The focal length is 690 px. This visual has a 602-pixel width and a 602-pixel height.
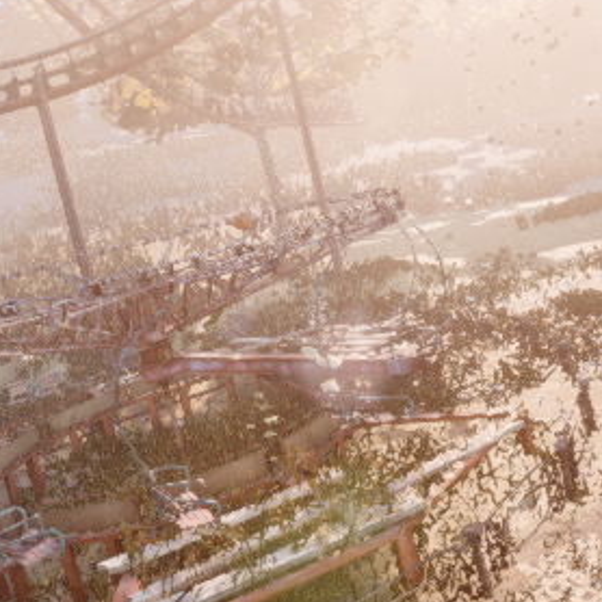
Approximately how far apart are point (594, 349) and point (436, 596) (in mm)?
7408

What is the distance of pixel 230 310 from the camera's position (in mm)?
25313

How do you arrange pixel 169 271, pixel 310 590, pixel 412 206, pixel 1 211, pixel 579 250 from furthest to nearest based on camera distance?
pixel 1 211 → pixel 412 206 → pixel 579 250 → pixel 310 590 → pixel 169 271

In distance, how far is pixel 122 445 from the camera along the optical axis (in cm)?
1542

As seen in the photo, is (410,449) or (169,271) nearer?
(169,271)

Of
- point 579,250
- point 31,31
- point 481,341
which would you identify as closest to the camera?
point 481,341

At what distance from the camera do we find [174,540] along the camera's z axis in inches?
354

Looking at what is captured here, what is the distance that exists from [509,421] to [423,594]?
271 cm

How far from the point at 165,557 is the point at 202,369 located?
355 cm

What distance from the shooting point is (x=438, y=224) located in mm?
34205

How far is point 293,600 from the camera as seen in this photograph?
8.46 m

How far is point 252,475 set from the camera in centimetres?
1003

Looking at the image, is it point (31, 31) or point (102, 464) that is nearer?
point (102, 464)

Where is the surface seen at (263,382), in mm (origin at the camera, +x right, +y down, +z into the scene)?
(-828, 1844, 17312)

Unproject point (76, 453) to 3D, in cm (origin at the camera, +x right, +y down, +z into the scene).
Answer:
(-450, 299, 1525)

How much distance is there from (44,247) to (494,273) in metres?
29.8

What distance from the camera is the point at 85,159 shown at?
72.9 meters

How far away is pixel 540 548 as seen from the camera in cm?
794

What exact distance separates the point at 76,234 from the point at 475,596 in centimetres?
1652

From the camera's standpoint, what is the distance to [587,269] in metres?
18.8

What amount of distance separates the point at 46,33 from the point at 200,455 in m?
74.0

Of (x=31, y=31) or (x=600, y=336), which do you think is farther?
(x=31, y=31)

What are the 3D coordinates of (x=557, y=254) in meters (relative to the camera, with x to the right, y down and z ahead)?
(8.52, -1.60, 22.16)
